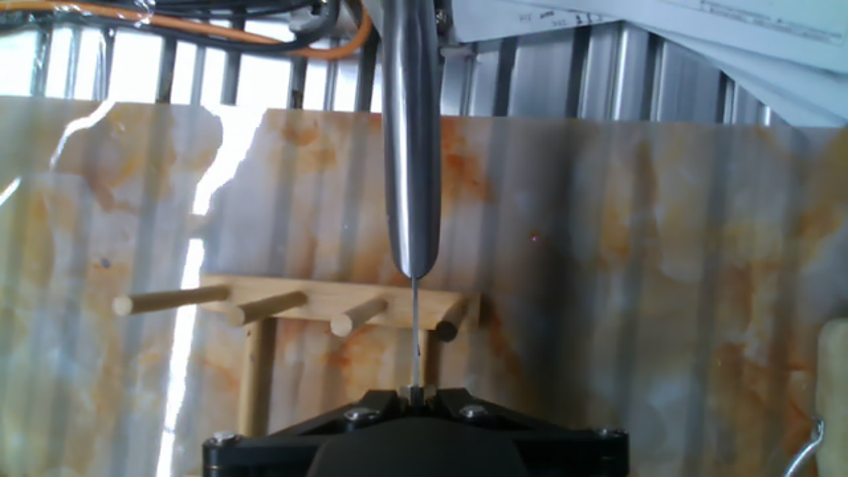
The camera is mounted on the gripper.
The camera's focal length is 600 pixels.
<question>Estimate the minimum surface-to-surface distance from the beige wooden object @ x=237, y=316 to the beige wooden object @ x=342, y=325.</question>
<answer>3.6 centimetres</answer>
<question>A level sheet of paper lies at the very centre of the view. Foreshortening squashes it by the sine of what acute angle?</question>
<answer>84 deg</answer>
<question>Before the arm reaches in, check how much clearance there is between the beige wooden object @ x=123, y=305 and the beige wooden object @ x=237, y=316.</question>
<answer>3.2 centimetres</answer>
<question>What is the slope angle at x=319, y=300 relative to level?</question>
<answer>11 deg</answer>
